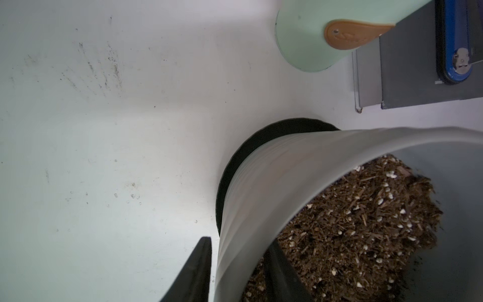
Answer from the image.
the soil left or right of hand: right
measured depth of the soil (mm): 162
